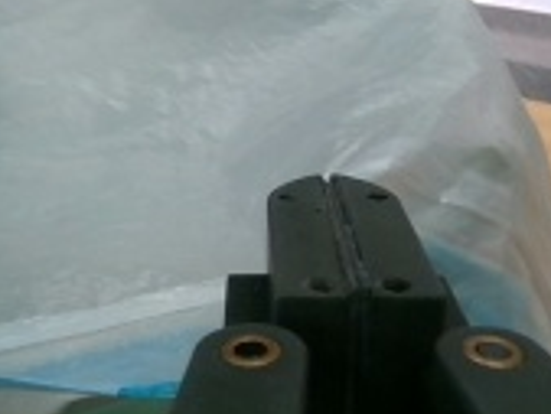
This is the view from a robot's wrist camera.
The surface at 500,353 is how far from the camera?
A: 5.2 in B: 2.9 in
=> B
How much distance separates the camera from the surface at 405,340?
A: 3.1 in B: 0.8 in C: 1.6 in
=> A
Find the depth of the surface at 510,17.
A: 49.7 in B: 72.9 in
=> B
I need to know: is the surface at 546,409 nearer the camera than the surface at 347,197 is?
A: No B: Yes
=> B
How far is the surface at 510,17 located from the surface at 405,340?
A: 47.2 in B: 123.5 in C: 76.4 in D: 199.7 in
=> C
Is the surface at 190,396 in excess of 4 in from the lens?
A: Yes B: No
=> B
